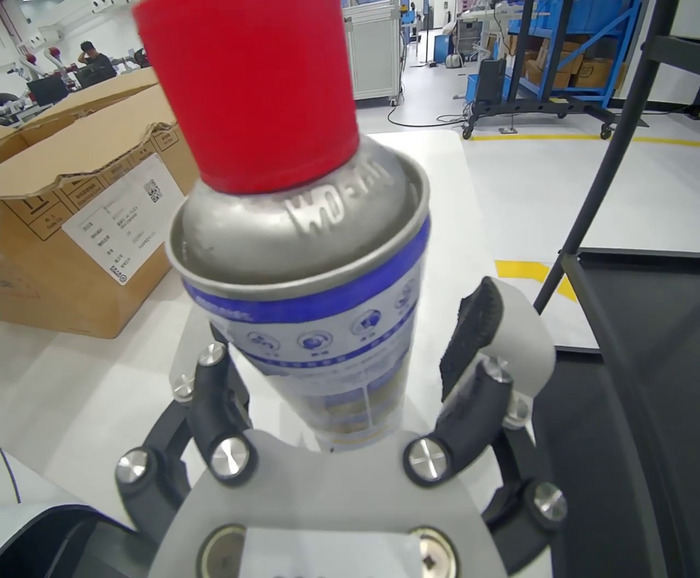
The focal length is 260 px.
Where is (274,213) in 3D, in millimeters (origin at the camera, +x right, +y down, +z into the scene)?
(-13, -13, 50)

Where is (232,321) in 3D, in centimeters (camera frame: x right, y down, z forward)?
(-2.3, 0.9, 5.5)

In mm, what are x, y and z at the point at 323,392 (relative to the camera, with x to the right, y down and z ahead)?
(-5, 33, 76)

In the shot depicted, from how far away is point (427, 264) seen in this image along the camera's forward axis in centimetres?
25.1

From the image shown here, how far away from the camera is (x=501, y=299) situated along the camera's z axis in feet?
0.282

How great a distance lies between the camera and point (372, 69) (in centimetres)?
282.7

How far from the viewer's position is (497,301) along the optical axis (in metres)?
0.086

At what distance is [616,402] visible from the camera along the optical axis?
617 mm

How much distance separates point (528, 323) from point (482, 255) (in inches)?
7.29

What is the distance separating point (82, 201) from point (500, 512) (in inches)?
12.85

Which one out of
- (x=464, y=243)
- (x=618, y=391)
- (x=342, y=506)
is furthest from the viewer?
(x=618, y=391)

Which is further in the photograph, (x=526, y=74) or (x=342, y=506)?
(x=526, y=74)

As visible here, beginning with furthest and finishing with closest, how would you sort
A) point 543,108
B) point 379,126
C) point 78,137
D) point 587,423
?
point 379,126, point 543,108, point 587,423, point 78,137

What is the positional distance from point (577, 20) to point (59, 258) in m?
3.304

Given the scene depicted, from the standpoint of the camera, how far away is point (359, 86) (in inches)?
117.72

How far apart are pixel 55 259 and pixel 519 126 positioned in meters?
2.879

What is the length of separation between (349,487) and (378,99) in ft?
13.169

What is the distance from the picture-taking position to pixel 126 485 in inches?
2.52

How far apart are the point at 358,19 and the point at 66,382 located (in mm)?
3697

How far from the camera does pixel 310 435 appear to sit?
16.9cm

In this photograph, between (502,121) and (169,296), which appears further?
(502,121)

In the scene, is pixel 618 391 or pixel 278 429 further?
pixel 618 391

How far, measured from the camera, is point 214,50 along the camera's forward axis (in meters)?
0.036
